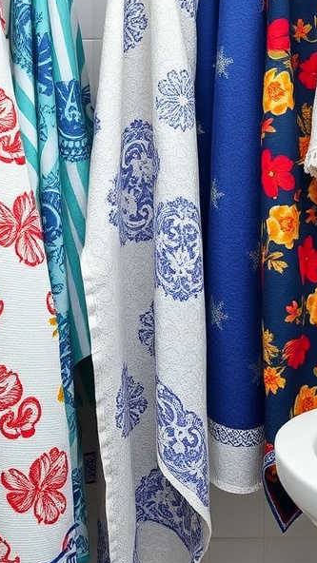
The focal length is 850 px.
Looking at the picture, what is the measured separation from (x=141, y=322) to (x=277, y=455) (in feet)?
1.30

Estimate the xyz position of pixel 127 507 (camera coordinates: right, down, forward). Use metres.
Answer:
(-0.05, 0.34, 1.32)

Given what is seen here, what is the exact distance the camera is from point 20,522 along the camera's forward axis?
1.18 m

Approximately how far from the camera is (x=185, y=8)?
1.28 metres

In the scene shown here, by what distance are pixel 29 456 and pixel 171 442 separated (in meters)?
0.23

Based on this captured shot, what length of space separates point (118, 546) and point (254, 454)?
0.82ft

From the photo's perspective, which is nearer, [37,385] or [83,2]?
[37,385]

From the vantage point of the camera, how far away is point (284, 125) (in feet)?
4.06

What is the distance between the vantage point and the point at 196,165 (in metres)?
1.26

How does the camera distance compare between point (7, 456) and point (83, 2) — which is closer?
point (7, 456)

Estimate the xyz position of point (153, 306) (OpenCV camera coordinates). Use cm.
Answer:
(-1, 4, 136)

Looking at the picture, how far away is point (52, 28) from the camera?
48.9 inches

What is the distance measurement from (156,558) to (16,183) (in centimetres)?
72

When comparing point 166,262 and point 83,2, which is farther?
point 83,2

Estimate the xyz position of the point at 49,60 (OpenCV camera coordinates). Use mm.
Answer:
(-161, -329, 1236)

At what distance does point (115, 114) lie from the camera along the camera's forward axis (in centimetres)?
123

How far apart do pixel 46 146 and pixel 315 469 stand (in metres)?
0.59

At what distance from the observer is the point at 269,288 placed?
4.07 feet

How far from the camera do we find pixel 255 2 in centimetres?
125

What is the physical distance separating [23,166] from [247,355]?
0.45m

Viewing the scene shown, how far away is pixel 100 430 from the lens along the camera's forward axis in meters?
1.26
